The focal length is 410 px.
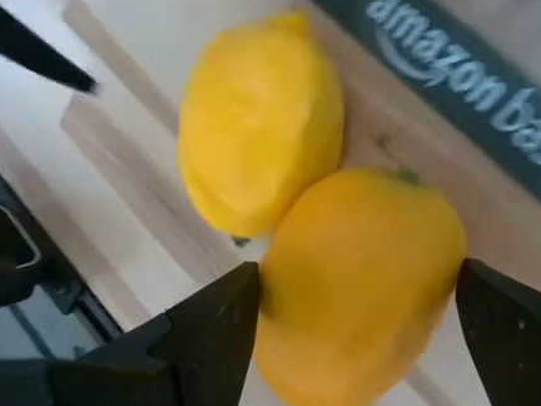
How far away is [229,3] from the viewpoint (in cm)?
15.6

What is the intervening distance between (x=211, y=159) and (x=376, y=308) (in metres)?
0.062

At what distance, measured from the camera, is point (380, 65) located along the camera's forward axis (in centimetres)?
13.2

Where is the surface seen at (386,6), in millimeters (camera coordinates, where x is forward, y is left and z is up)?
(128, -37, 63)

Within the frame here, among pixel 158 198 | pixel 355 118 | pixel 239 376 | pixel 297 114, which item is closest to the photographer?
pixel 239 376

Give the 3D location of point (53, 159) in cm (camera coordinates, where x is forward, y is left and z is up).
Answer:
(22.0, 10.9, 2.2)

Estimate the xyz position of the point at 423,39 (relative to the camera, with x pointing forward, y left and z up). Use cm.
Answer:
(12.3, -4.8, 5.1)

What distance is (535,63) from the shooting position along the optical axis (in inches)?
4.28

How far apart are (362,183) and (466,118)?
0.149 ft

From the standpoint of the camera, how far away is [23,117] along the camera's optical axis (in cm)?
22.7

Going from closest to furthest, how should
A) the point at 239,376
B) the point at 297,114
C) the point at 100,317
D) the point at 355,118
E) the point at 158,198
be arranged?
the point at 239,376 < the point at 297,114 < the point at 355,118 < the point at 158,198 < the point at 100,317

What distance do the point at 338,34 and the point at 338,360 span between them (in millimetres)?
104

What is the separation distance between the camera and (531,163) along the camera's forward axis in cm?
11.3

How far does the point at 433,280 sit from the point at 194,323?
0.193 feet

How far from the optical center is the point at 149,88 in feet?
0.596

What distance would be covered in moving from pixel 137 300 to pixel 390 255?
149mm

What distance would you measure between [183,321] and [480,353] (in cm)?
6.6

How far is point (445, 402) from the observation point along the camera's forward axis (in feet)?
0.446

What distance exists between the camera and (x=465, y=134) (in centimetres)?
12.1

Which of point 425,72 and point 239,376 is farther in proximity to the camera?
point 425,72

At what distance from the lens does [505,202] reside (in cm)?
11.8

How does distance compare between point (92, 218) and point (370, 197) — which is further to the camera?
point (92, 218)

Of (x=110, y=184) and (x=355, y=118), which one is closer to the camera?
(x=355, y=118)
